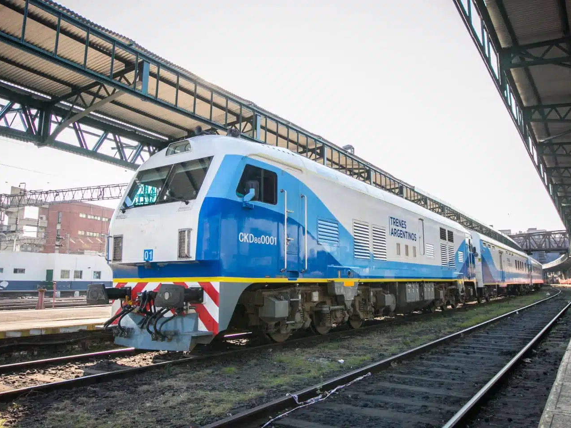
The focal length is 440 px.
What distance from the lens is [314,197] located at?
30.8 feet

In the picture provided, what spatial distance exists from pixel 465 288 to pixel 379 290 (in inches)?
355

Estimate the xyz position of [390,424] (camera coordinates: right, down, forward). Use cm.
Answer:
(106, 212, 444)

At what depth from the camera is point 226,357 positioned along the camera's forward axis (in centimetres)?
773

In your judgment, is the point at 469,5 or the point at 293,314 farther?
the point at 469,5

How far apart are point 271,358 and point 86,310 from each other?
392 inches

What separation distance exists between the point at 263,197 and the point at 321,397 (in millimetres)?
3843

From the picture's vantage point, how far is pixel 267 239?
798 cm

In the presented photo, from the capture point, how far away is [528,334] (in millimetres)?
10960

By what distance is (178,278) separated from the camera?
732 cm

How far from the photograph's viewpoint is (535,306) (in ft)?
68.7

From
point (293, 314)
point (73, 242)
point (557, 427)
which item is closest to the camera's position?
point (557, 427)

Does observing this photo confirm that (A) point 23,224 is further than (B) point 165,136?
Yes

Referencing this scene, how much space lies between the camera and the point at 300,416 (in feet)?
15.4

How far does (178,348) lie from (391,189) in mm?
19334

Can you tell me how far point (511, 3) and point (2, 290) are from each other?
42463 millimetres

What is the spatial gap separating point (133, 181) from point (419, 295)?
30.7ft

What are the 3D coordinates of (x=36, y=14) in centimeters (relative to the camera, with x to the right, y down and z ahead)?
(-562, -452, 1025)

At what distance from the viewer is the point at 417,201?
2534cm

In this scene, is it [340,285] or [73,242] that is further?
[73,242]

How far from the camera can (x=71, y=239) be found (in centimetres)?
7226

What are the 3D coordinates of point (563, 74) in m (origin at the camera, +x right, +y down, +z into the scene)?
(9.00, -4.52, 14.05)

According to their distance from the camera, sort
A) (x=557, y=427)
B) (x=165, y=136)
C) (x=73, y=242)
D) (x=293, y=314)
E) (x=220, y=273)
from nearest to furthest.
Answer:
(x=557, y=427) → (x=220, y=273) → (x=293, y=314) → (x=165, y=136) → (x=73, y=242)
